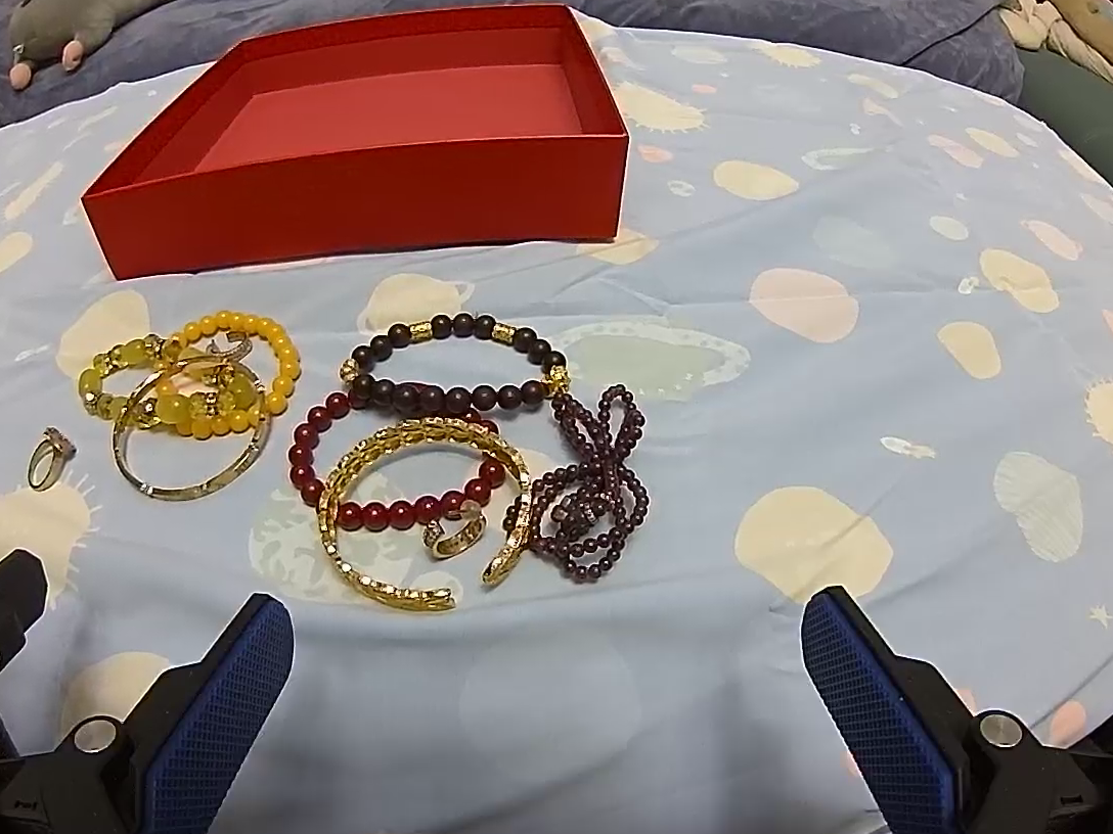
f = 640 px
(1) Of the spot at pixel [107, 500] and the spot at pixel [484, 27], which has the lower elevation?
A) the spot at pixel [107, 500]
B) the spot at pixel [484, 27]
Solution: A
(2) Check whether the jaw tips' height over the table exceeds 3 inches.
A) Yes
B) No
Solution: B
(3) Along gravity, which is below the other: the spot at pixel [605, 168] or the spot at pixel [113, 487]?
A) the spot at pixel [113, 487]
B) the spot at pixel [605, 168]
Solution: A
